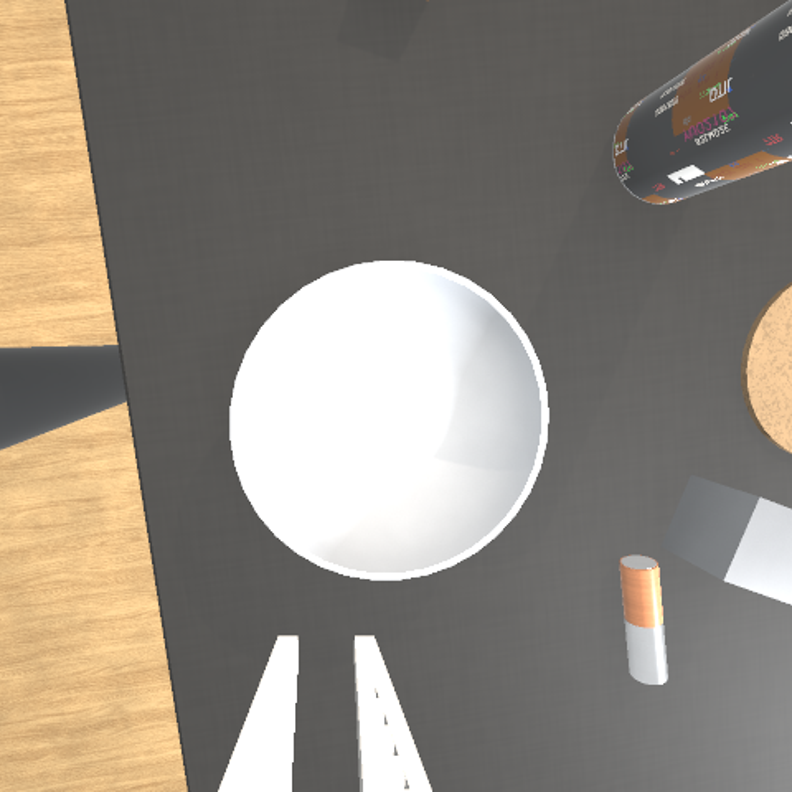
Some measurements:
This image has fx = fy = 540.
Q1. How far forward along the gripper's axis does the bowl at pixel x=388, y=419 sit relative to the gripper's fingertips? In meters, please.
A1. That'd be 0.158 meters.

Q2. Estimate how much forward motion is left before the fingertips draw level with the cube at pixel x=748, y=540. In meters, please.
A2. 0.116 meters from the fingertips.

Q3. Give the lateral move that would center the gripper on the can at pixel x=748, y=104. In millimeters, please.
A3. 151 millimeters to the right, more or less.

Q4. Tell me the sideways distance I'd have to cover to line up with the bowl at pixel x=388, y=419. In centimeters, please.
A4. Roughly 3.1 centimeters to the right for the bowl at pixel x=388, y=419.

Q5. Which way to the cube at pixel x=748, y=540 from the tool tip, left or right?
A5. The cube at pixel x=748, y=540? right.

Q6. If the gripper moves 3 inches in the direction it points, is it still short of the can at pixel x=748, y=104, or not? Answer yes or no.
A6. Yes

